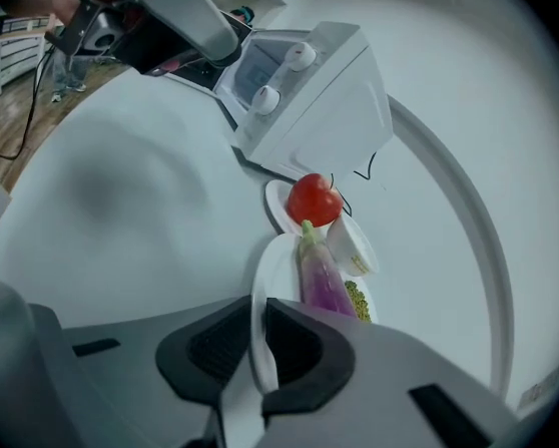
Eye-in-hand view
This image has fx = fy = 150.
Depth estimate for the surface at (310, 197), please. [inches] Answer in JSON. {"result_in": 7.8}
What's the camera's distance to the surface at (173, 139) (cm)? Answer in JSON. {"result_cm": 15.5}
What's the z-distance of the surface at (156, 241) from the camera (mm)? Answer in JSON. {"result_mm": 85}
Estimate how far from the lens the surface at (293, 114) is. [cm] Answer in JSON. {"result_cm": 17.6}
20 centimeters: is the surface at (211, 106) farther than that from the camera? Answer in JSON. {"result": true}
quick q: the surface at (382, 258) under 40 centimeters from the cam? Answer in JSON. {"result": false}
